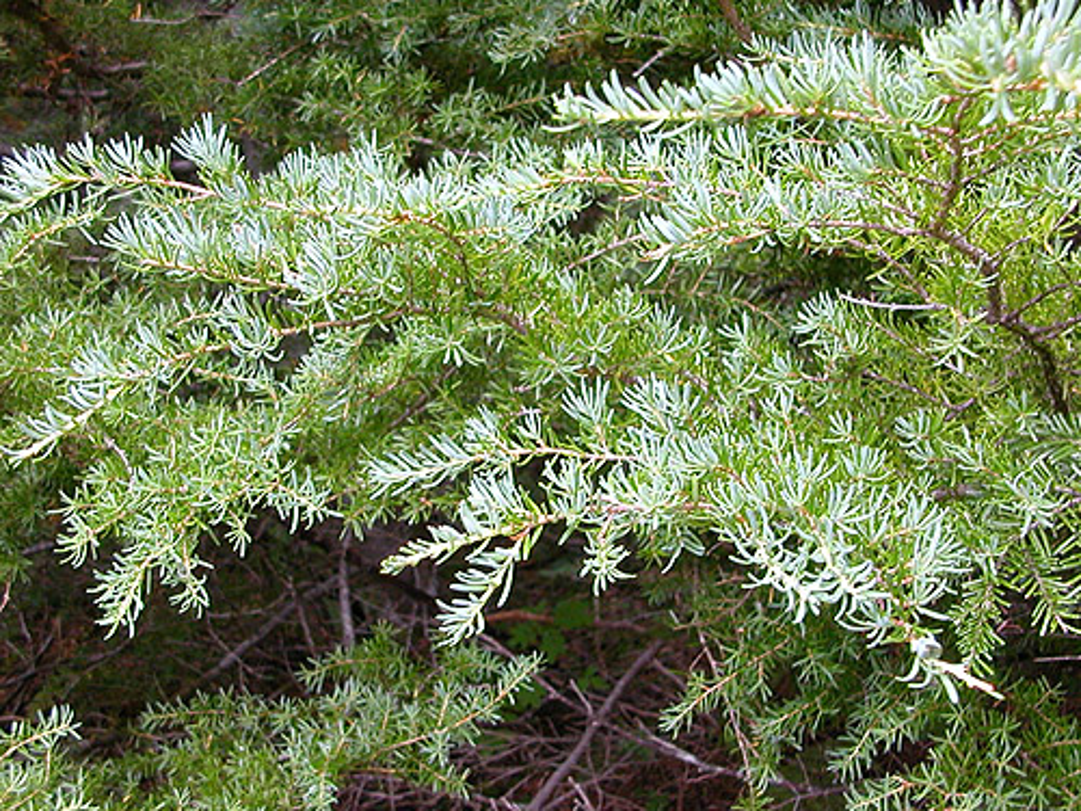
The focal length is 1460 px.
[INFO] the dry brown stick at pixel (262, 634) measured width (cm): 0.6
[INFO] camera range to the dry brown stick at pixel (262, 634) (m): 0.857
